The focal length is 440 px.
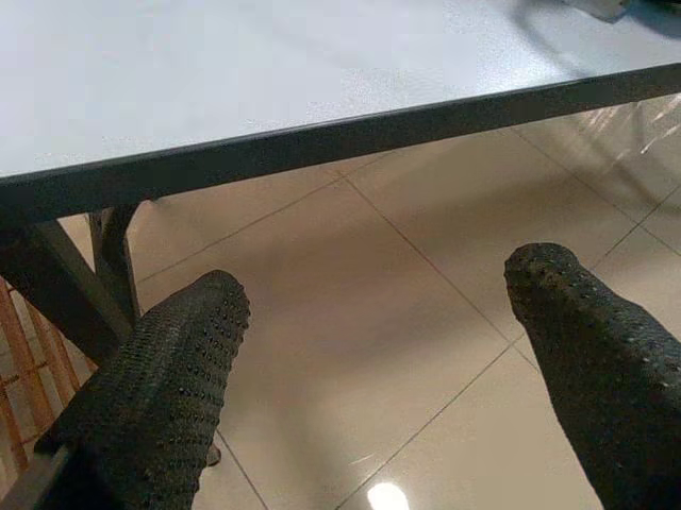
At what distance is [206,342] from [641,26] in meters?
0.209

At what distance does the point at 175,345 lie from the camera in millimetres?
67

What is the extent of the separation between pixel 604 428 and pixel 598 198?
113.3 centimetres

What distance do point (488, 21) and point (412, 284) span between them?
702 millimetres

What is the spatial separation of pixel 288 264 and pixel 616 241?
72.7 centimetres

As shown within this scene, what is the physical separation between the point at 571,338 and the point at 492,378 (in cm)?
75.6

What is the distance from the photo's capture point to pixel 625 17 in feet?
0.590

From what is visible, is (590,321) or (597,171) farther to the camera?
(597,171)

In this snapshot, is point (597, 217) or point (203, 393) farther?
point (597, 217)

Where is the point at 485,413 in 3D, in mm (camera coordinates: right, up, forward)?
(242, -270, 732)

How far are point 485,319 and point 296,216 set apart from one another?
429 millimetres

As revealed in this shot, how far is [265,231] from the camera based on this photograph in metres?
0.872

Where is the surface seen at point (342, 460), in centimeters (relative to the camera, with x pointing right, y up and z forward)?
(-0.2, -32.0, 67.2)

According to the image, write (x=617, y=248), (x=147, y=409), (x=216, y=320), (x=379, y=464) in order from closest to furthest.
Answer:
1. (x=147, y=409)
2. (x=216, y=320)
3. (x=379, y=464)
4. (x=617, y=248)

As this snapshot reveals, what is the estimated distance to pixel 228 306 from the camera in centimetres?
9.1

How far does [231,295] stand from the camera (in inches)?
3.70

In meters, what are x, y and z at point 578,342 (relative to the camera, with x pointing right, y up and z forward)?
(0.040, -0.015, 0.073)

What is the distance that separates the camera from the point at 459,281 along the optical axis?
86.3 centimetres

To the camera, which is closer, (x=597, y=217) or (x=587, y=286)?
(x=587, y=286)

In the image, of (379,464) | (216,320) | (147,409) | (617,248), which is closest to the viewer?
(147,409)

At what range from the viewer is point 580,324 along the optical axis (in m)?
0.073

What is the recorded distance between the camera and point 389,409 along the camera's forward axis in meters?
0.720

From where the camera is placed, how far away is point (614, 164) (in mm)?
1108
